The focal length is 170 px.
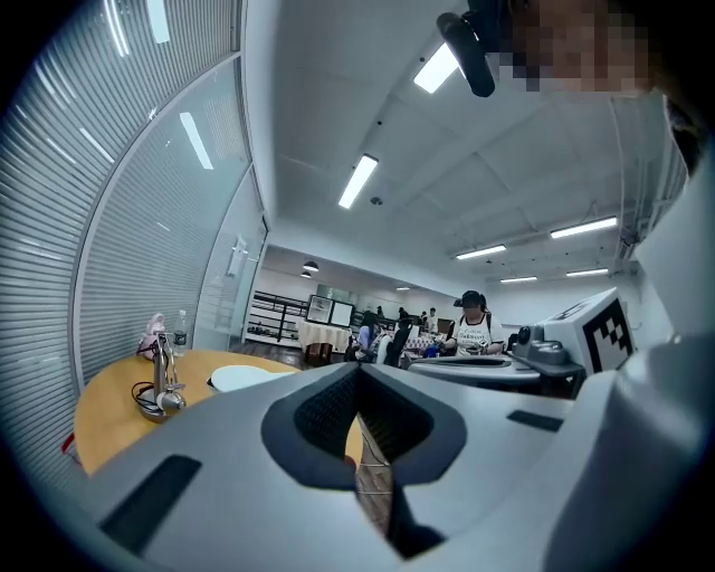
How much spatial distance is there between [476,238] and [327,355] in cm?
481.2

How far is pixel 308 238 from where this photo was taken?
3561mm

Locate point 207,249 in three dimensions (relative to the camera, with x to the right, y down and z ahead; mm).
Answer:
(-1213, -273, 1089)

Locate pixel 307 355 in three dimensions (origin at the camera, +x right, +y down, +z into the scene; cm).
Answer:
(-88.6, 131.4, 284.0)

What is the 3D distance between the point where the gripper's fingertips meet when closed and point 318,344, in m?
3.356

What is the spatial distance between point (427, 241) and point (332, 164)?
351.0cm

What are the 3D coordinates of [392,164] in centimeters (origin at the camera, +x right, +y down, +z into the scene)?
(61.6, -204.2, 251.5)

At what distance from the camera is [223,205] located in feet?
3.719

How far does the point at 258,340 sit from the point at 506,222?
240.19 inches

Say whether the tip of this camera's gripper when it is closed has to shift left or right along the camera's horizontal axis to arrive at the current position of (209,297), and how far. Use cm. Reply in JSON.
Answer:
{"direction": "left", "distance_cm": 140.5}

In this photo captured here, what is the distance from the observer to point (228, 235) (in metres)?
1.404

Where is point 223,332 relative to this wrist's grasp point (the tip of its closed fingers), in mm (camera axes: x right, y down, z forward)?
(-1761, 596, 1731)

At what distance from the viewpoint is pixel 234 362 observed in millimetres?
727

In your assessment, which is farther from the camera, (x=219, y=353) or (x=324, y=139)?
(x=324, y=139)

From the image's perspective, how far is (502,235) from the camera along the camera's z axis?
352.8cm

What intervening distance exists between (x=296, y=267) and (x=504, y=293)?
7.425 meters

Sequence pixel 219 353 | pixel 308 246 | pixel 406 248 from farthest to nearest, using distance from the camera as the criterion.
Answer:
pixel 406 248 > pixel 308 246 > pixel 219 353

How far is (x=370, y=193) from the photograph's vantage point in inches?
133.28

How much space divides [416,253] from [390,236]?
949mm

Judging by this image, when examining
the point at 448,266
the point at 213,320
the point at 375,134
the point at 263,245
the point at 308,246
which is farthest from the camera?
the point at 448,266

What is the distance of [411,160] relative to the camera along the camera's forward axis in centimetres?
233.3

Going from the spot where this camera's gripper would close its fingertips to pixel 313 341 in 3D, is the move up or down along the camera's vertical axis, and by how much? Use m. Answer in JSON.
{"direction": "down", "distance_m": 0.833}

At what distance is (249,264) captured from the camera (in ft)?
8.064

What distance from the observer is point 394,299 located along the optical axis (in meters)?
5.721

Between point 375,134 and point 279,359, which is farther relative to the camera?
point 279,359

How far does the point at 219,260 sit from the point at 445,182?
140.97 inches

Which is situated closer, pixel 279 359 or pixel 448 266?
pixel 279 359
